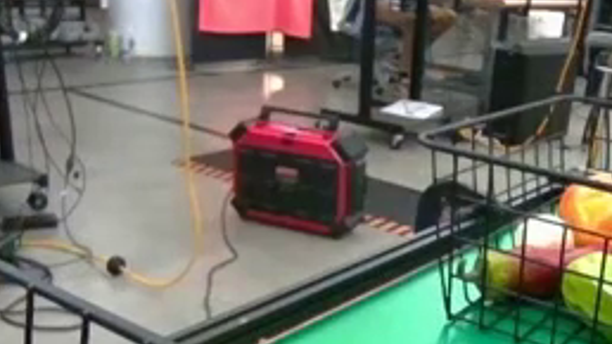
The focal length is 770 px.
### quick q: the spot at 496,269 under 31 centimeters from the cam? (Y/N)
N.

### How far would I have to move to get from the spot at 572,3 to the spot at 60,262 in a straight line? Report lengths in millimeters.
roughly 3344 millimeters

